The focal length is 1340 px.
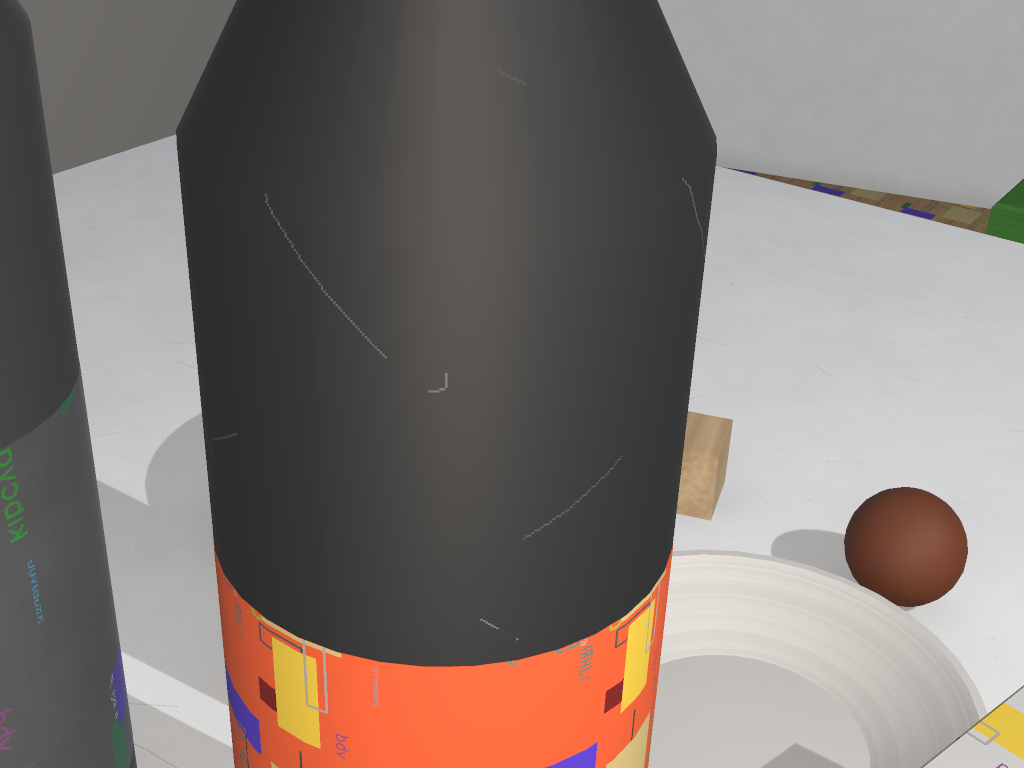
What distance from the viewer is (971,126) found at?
2.63m

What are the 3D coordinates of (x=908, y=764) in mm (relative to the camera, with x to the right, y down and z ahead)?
(120, 115, 404)

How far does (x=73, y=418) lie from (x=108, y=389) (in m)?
0.32

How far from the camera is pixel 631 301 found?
19.9cm

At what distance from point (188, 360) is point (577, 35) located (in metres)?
0.47

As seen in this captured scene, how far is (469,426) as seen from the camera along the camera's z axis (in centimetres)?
19.8

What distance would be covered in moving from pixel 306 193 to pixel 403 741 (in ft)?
0.32

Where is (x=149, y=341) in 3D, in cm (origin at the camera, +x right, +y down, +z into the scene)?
(-17.5, -2.1, 64.5)

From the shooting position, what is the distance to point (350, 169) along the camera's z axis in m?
0.18

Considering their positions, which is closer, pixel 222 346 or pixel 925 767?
pixel 222 346

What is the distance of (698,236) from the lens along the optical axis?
8.29 inches

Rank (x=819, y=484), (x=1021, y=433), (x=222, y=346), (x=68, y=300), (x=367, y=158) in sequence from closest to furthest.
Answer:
(x=367, y=158), (x=222, y=346), (x=68, y=300), (x=819, y=484), (x=1021, y=433)

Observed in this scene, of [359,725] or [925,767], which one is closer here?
[359,725]

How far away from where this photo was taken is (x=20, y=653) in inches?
11.61

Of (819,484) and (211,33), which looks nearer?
(819,484)

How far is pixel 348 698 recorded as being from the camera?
8.91 inches

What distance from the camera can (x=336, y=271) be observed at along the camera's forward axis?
187 millimetres

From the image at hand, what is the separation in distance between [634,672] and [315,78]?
12.3 cm

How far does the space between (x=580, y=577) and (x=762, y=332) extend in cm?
47.4

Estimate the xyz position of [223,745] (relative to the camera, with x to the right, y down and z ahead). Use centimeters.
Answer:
(-9.0, 11.2, 41.4)

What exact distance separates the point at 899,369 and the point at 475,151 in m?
0.50

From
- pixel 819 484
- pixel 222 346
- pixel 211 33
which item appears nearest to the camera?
pixel 222 346

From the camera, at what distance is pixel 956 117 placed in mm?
2635
